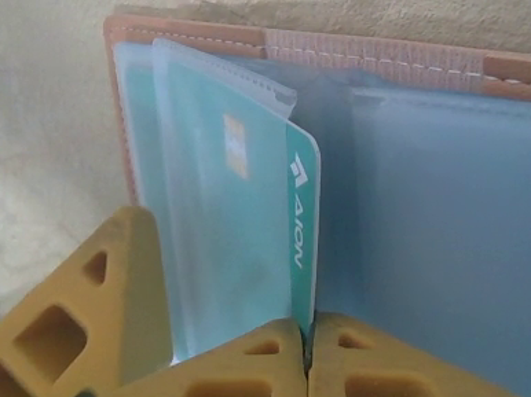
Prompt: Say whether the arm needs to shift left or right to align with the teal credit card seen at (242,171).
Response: Left.

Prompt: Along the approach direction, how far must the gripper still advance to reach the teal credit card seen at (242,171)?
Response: 0.9 in.

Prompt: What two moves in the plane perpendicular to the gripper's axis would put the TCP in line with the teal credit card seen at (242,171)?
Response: 0.5 in left, 0.8 in up.

